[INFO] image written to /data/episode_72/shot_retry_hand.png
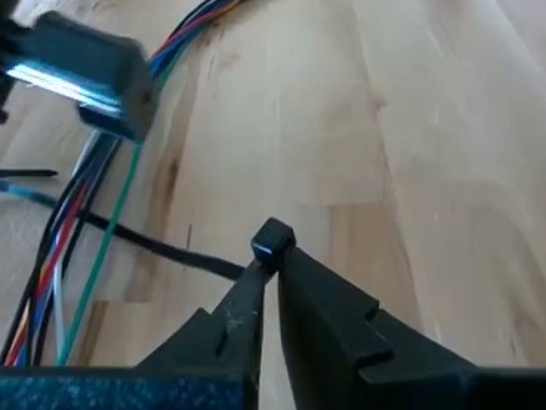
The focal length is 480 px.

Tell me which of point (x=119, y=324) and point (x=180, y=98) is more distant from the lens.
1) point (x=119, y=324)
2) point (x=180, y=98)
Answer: 2
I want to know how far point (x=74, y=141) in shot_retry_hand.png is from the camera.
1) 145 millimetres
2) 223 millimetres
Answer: 2
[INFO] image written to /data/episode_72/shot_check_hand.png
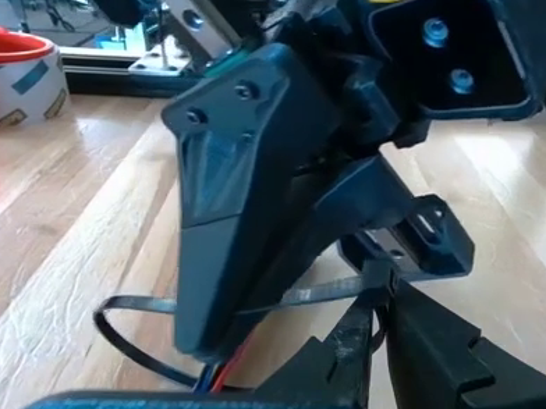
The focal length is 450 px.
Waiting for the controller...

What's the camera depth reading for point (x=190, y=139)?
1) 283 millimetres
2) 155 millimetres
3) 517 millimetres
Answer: 2
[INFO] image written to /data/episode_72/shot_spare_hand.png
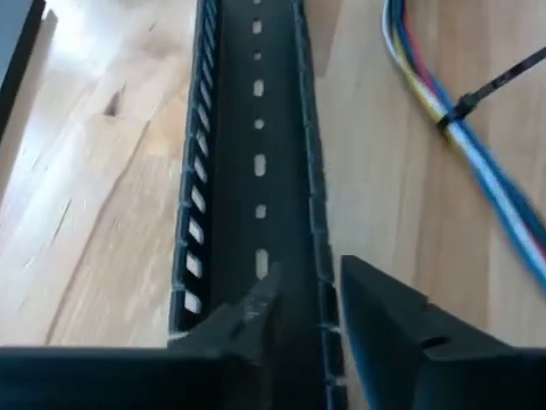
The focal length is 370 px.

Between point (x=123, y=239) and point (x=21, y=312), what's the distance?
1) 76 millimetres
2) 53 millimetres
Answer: 2
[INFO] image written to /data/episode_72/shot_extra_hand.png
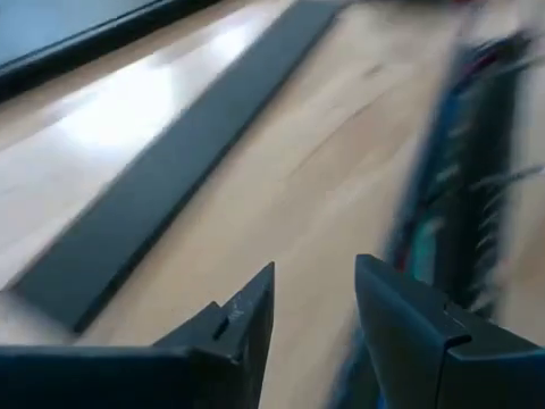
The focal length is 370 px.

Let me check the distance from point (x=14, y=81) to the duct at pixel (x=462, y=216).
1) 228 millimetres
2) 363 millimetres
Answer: 2
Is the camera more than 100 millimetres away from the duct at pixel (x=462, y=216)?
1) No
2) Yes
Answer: 2
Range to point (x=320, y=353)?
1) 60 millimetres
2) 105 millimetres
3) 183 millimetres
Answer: 3
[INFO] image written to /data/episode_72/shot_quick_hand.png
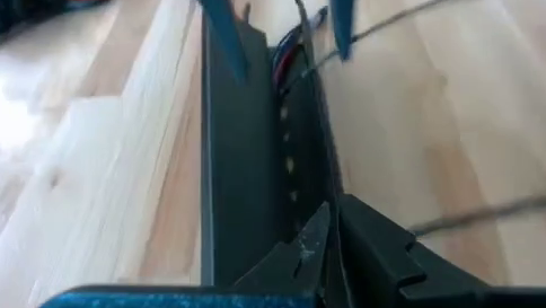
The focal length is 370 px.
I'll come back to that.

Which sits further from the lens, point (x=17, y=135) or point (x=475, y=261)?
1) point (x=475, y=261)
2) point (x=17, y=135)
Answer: 2
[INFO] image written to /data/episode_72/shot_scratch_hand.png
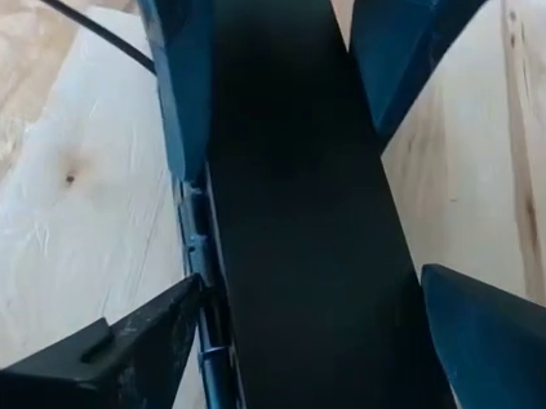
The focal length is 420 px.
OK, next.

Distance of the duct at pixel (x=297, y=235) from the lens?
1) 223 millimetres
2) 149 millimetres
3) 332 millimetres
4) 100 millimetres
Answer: 4
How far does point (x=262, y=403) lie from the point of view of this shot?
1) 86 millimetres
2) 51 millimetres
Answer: 1
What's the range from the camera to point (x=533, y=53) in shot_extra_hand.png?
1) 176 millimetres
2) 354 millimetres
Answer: 2
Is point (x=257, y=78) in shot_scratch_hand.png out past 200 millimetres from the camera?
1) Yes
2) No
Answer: 2
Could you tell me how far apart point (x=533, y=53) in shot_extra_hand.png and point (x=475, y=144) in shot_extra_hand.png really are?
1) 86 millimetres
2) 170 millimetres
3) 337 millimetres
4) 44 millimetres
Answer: 2
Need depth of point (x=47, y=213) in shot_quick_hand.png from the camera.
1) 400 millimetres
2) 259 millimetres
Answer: 2
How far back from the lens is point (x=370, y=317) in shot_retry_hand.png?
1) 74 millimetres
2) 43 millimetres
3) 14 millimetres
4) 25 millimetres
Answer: 1
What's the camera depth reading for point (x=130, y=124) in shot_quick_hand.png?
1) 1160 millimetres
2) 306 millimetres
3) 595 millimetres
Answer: 2
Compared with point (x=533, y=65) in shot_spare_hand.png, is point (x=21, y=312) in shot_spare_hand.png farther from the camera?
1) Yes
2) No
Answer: 2
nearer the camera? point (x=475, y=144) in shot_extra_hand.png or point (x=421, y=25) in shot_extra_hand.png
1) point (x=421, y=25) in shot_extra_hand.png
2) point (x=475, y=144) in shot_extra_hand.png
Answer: 2
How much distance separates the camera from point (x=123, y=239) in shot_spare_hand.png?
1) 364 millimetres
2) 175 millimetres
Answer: 2
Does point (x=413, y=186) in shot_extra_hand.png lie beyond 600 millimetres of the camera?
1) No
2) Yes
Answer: 1
